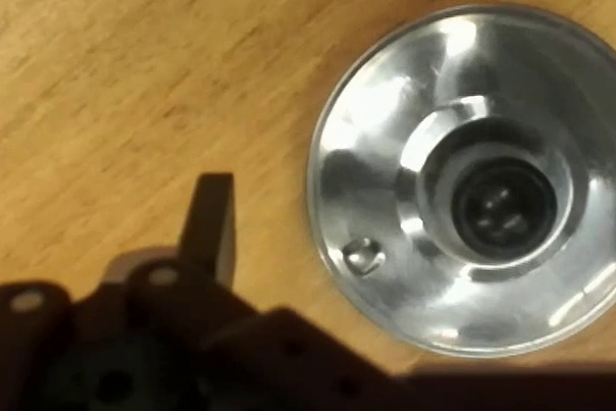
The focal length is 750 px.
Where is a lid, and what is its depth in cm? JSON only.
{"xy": [489, 182], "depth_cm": 18.1}
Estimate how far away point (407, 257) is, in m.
0.198
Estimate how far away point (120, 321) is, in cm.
11.0
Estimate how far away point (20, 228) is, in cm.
21.0
